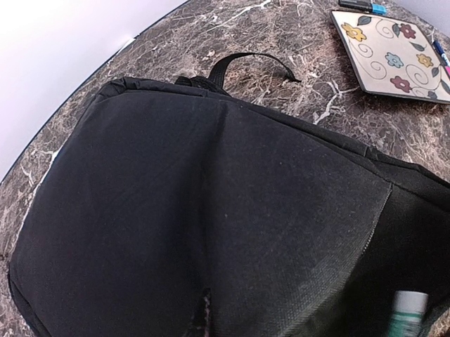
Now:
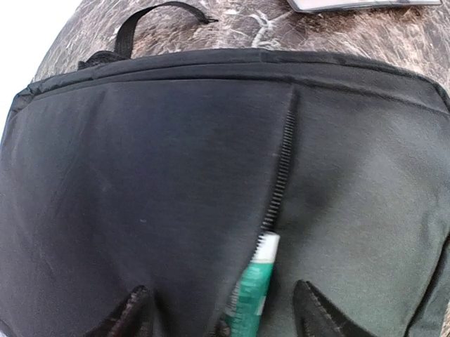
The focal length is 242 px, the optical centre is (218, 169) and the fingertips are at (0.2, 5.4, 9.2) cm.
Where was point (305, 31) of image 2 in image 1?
[364, 106]
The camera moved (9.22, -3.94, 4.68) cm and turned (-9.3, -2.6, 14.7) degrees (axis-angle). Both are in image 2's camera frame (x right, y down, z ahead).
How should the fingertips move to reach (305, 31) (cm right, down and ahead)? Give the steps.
Same point in image 1: (364, 106)
Lens distortion: too large to triangulate
Depth by eye ≈ 21.1 cm
Right of the camera ≈ 9.0 cm
Down from the camera ≈ -14.3 cm
Offset = (right, down, depth) - fingertips = (9.0, -14.3, 21.1) - (0.2, 5.4, 9.2) = (8.8, -19.7, 11.9) cm
Is that point where the fingertips would close? no
